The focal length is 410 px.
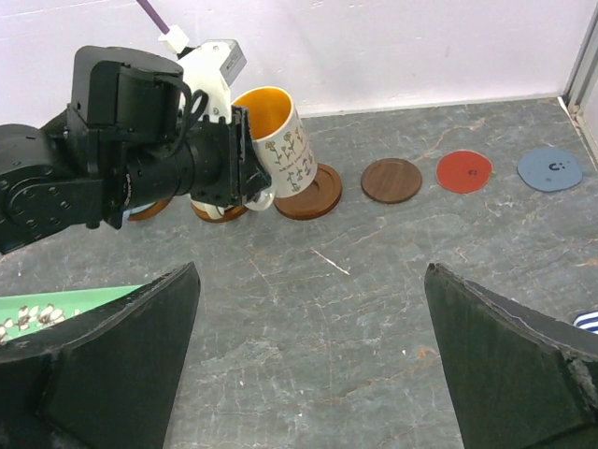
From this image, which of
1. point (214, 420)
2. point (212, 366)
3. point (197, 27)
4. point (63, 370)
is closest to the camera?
point (63, 370)

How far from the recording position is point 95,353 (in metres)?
0.08

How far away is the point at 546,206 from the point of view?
1.735ft

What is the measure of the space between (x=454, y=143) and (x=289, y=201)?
0.28 m

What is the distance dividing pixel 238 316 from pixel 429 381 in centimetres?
24.3

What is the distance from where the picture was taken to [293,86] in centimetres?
73.1

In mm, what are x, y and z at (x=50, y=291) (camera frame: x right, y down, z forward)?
(-370, 100, 614)

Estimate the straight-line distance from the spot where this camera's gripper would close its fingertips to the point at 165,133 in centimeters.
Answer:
20.9

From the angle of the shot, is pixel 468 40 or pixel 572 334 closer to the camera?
pixel 572 334

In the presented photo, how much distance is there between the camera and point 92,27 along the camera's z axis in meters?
0.69

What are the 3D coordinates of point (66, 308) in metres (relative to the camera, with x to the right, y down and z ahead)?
(-0.330, 0.119, 0.585)

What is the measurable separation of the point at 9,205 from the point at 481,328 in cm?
28.1

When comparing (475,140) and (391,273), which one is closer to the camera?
(391,273)

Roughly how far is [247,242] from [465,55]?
0.47m

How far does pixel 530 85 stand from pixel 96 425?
788 millimetres

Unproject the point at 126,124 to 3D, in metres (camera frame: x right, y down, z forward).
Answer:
(-0.122, -0.070, 0.290)

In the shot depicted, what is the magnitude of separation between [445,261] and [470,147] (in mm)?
215

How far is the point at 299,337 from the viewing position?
49.0 centimetres

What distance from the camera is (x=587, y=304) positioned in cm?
44.1

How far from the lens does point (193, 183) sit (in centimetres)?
36.6

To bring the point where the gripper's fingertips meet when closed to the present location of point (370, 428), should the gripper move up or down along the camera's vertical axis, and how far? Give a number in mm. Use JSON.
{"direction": "down", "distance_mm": 194}

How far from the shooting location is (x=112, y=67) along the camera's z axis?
0.874ft

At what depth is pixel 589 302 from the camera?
1.449ft

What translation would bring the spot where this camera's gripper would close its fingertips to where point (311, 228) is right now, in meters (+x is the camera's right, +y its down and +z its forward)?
(0.014, -0.011, 0.436)

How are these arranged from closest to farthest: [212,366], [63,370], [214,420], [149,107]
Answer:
1. [63,370]
2. [149,107]
3. [214,420]
4. [212,366]

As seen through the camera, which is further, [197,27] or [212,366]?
[197,27]

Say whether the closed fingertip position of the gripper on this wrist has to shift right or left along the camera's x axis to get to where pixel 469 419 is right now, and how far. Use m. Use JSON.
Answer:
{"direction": "right", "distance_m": 0.042}
